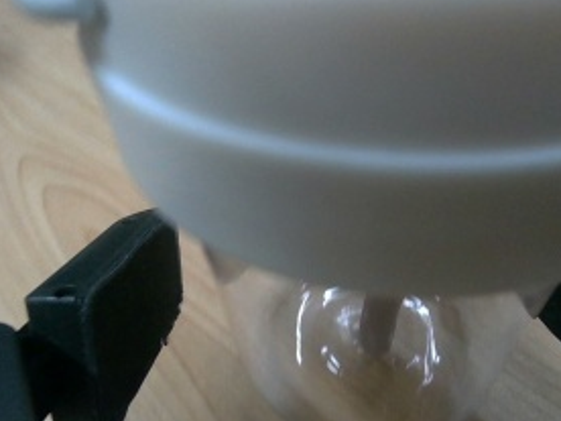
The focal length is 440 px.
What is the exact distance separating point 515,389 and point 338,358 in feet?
0.173

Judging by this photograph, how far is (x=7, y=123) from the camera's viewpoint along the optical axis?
241 mm

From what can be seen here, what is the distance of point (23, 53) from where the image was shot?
0.991 ft

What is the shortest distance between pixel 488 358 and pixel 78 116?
8.82 inches

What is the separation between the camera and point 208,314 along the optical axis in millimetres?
144

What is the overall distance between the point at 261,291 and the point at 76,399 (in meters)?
0.073

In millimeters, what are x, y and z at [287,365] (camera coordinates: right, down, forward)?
(2, 40, 115)

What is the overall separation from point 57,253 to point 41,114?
0.110 metres

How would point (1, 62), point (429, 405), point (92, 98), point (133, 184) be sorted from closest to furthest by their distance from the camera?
point (429, 405), point (133, 184), point (92, 98), point (1, 62)

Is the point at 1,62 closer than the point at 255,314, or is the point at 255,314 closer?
the point at 255,314

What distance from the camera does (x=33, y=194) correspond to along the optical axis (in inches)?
7.71

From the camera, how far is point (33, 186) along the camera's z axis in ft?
0.657

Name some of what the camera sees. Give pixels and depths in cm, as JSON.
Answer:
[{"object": "jar", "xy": [370, 373], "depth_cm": 10.4}]

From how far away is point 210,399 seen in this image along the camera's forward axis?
0.406 ft

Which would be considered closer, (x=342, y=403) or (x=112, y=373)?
(x=112, y=373)

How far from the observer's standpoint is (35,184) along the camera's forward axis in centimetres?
20.1

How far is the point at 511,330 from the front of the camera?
120mm

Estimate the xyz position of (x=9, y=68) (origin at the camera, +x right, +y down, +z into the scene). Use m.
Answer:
(-0.169, -0.089, 0.288)
